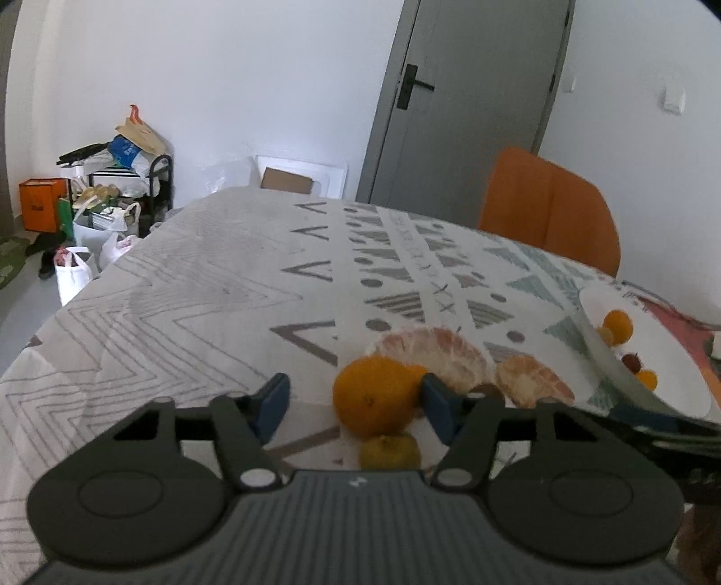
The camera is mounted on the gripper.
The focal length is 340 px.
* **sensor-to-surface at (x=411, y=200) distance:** 65in
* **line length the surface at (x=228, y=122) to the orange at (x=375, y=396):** 67in
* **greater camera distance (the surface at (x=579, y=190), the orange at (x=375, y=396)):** the surface at (x=579, y=190)
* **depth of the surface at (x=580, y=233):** 29in
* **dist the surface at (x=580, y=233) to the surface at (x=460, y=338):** 30in
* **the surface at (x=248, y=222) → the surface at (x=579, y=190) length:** 33in
